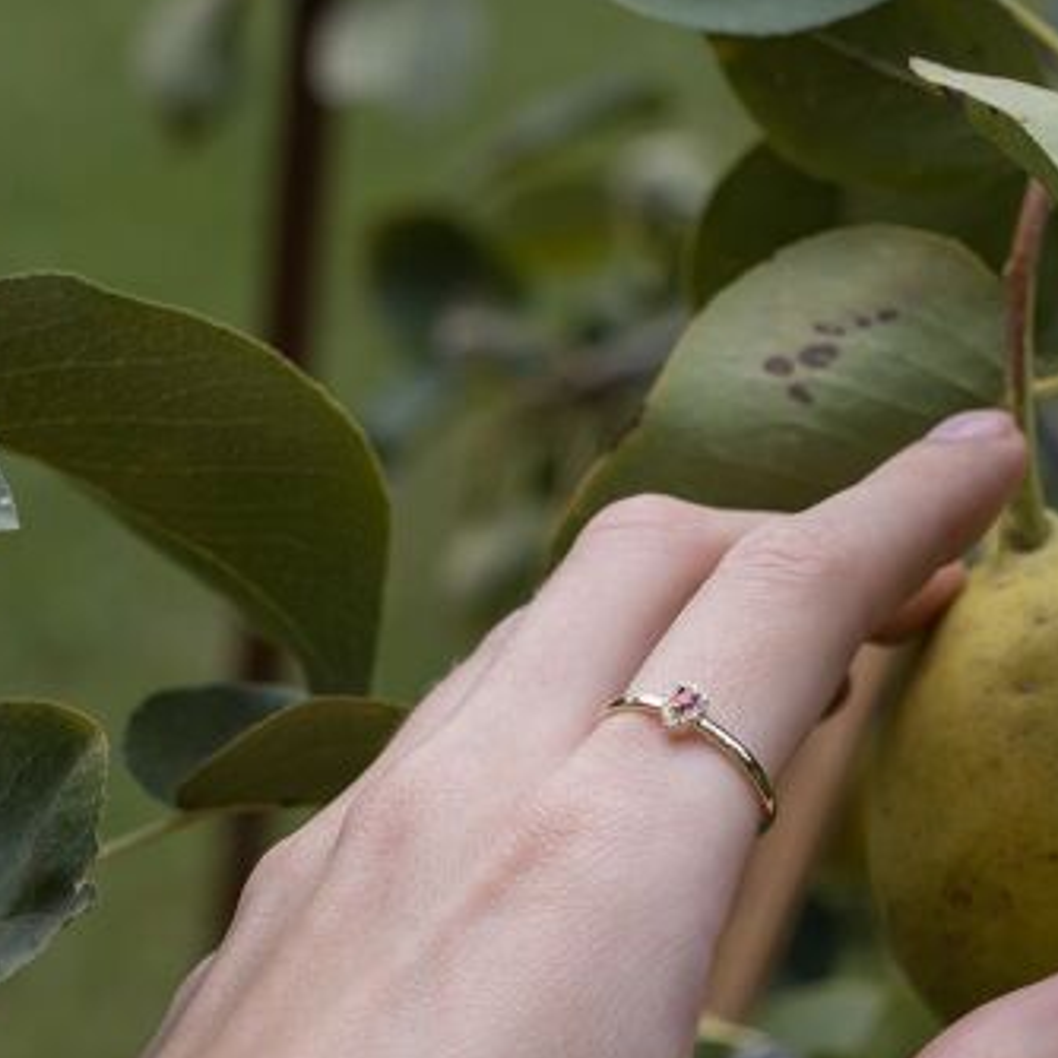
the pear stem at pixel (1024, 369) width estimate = 0.4 centimetres.
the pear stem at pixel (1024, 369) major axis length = 4.7 centimetres.
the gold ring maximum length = 2.0 centimetres.
